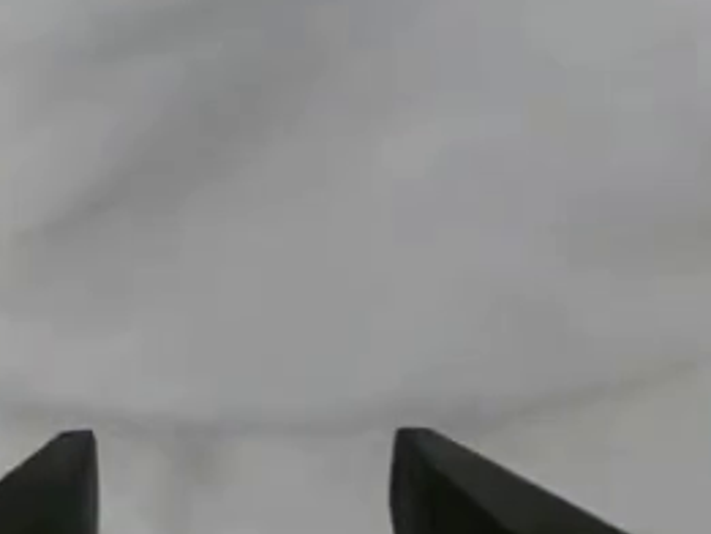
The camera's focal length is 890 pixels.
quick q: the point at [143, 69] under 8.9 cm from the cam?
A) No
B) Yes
A
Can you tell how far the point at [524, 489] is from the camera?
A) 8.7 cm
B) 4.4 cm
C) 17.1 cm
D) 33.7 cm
A
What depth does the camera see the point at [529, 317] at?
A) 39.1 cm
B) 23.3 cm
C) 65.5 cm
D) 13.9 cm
B
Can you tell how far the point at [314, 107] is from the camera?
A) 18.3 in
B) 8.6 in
B
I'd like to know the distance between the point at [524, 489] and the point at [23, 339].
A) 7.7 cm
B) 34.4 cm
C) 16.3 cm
C
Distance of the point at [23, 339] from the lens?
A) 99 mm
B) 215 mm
B
